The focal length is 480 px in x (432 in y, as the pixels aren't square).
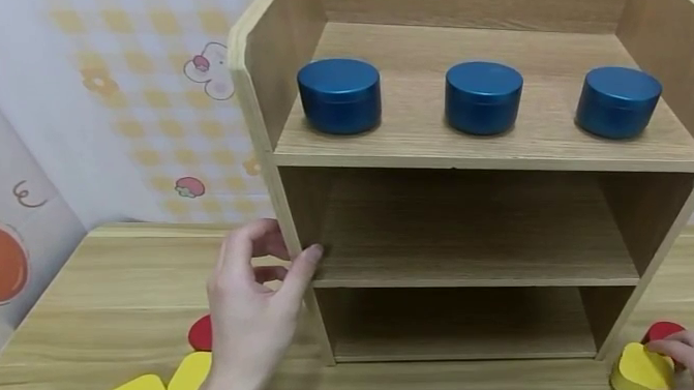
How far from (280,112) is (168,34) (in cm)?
27.1

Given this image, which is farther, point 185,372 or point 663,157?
point 185,372

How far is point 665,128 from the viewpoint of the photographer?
1.083ft

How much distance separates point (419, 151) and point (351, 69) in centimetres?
7.7

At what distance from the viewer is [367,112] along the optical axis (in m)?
0.343

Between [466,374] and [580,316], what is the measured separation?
16.3 cm

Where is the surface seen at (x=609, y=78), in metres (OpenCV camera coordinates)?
(0.184, -0.094, 0.319)

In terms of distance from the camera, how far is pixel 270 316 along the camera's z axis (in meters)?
0.375

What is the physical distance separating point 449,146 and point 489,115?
0.122ft

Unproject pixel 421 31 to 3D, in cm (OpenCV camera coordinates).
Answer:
(7.5, -18.2, 49.7)

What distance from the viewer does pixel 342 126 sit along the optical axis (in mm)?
345

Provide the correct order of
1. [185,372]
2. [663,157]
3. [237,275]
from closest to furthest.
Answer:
[663,157], [237,275], [185,372]

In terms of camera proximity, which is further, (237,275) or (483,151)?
(237,275)

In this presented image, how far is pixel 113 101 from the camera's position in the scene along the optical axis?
64.4 cm

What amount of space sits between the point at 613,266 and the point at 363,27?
35.8 cm

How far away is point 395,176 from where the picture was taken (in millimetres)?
538

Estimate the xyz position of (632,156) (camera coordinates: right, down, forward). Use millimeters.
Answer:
(195, -31, 304)

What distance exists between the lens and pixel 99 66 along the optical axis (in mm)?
608

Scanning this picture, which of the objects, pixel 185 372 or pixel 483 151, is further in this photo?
pixel 185 372

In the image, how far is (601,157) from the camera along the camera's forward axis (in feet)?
1.000

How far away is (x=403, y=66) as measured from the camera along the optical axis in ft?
1.423

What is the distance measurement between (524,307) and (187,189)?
482mm

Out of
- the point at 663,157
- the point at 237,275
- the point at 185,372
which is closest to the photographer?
the point at 663,157
